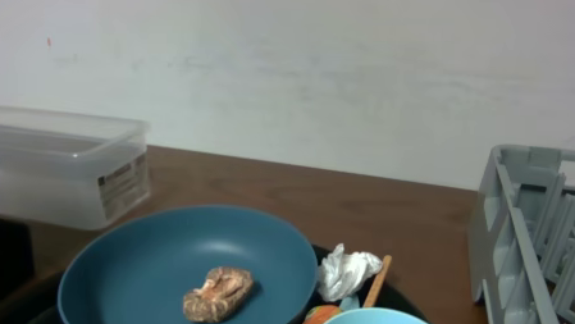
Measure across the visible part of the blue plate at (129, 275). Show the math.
Physical span ~ 19.5 cm
Edges: (63, 318), (313, 252)
Span in the image = sqrt((313 - 63)**2 + (318 - 252)**2) = 259 px
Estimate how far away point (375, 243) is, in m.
0.463
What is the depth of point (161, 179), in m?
0.610
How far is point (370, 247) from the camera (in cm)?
45.5
